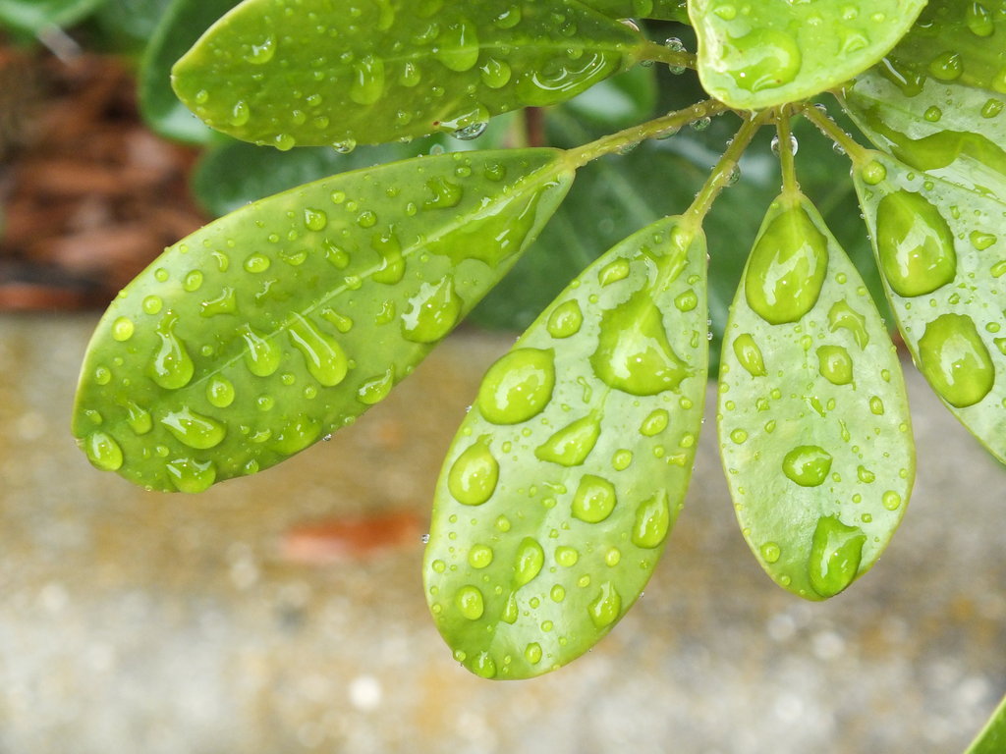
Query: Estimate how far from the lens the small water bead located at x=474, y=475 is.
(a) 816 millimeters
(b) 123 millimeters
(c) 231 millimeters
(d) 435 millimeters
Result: b
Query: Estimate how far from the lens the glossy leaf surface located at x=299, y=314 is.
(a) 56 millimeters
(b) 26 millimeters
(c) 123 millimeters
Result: c
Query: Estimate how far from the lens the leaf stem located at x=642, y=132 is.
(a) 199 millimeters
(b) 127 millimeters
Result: b
